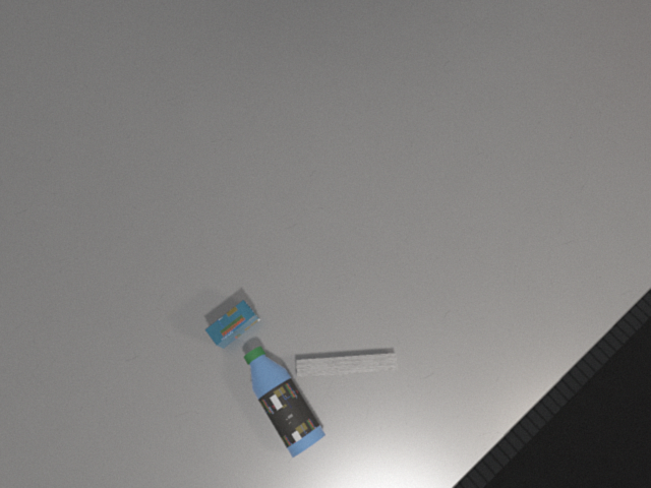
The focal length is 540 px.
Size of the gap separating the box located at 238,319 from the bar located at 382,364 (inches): 3.3 inches
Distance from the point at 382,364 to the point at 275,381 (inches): 6.2 inches
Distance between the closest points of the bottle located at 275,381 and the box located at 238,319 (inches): 1.3 inches
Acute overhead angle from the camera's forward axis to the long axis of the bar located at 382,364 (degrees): 89°
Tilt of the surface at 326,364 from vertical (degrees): 90°
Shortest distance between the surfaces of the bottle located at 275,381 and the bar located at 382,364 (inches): 0.3 inches
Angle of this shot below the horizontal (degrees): 74°
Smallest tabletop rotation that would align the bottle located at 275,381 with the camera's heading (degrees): 30°
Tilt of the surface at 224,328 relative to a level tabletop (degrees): 0°
